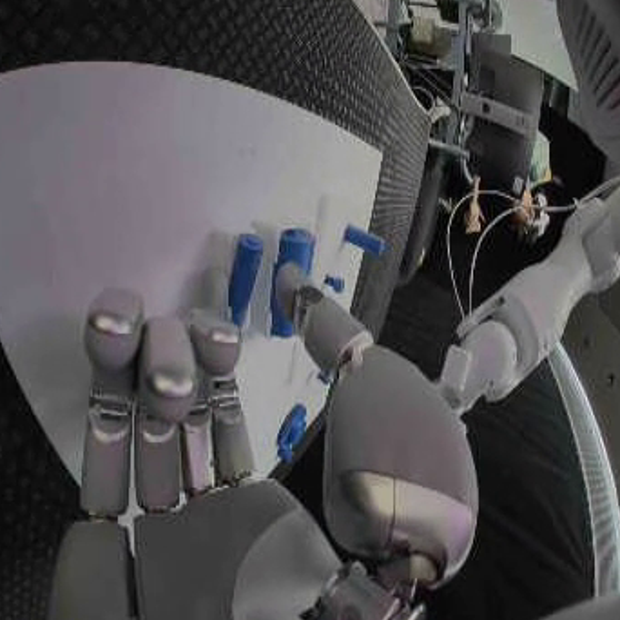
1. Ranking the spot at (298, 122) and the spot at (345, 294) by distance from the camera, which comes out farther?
the spot at (345, 294)
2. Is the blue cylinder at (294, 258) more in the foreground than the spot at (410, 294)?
yes
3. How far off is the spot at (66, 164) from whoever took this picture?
5.3 cm
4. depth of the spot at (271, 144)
14.3 cm
